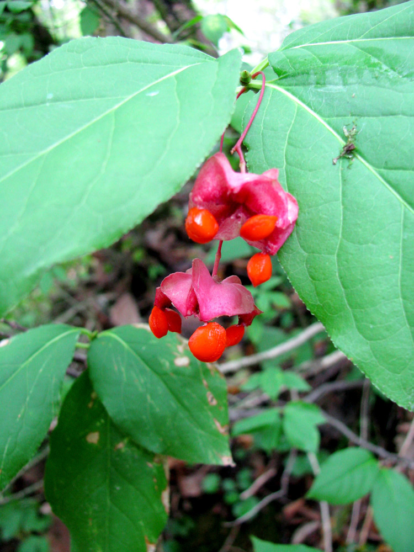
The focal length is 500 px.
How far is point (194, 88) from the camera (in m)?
0.095
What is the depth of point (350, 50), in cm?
10.3
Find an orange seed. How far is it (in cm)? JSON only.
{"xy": [208, 342], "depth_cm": 9.6}
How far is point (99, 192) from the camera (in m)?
0.084
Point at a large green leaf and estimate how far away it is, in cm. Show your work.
Position in the image: (162, 394)
Edge pixels: (96, 338), (230, 456)
Apparent size = sqrt((230 - 96)**2 + (456 - 338)**2) = 179 px
Actual size ~ 4.8 cm
Distance = focal length * actual size / apparent size = 500 * 4.8 / 179 = 13.4 cm
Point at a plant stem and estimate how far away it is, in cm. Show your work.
Position in the image: (272, 350)
Edge pixels: (221, 371), (323, 328)
Apparent size = sqrt((323 - 221)**2 + (371 - 328)**2) = 111 px
Actual size ~ 5.7 cm
Distance = focal length * actual size / apparent size = 500 * 5.7 / 111 = 25.7 cm
